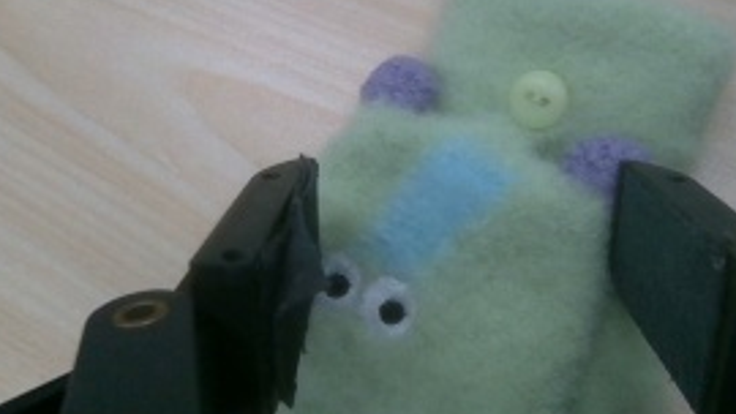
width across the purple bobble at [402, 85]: 0.014 metres
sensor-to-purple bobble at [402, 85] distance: 0.126 metres
